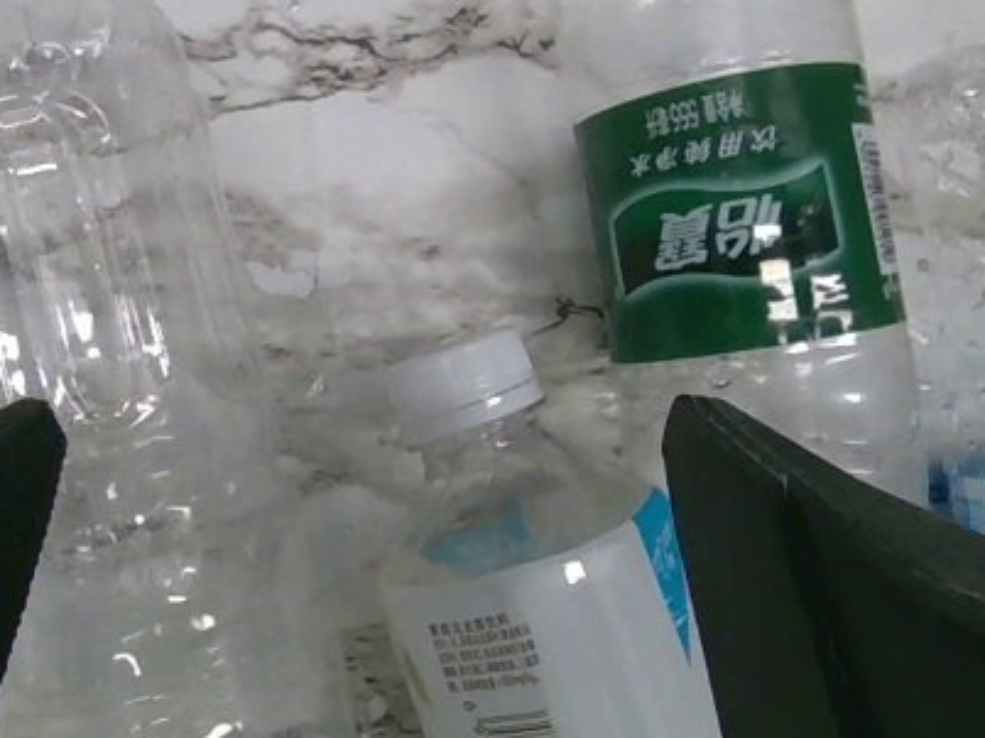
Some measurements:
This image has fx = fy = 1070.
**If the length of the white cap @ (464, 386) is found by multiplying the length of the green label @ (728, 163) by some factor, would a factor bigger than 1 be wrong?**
yes

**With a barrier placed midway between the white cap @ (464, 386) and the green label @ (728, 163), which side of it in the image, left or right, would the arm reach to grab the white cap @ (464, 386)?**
left

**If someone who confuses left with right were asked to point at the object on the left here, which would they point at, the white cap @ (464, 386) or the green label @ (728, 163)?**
the green label

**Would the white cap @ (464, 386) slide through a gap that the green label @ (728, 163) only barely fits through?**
yes

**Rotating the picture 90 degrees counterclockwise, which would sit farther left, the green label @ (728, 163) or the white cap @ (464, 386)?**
the green label

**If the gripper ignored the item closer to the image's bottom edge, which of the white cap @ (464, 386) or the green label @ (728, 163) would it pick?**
the green label

